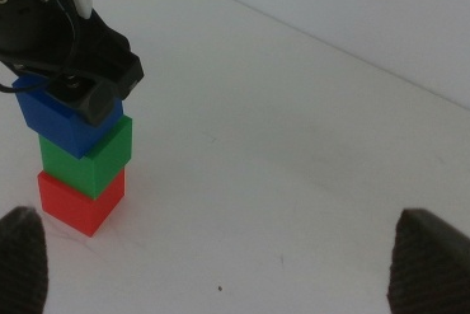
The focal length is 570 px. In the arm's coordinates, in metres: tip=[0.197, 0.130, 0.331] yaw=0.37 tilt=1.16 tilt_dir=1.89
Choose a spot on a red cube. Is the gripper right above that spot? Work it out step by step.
Red cube: pixel (80, 204)
Where the gripper would land: below the image
Gap right in the image ≈ -0.064 m
Gap up in the image ≈ 0.207 m
Image right, in the arm's axes = (cos(yaw), sin(yaw)) = (cos(0.37), sin(0.37)) = (0.932, 0.362)
Image up, in the arm's axes = (-sin(yaw), cos(yaw)) = (-0.362, 0.932)
Move = gap right × image right + gap up × image up = -0.064 × (0.932, 0.362) + 0.207 × (-0.362, 0.932) = (-0.135, 0.170) m
Target = tip + move = (0.197, 0.130) + (-0.135, 0.170) = (0.062, 0.300) m
Distance to move = √((-0.135)² + 0.170²) = 0.217 m
Lined up (within 0.02 m)? 0.217 ≥ 0.02, so no
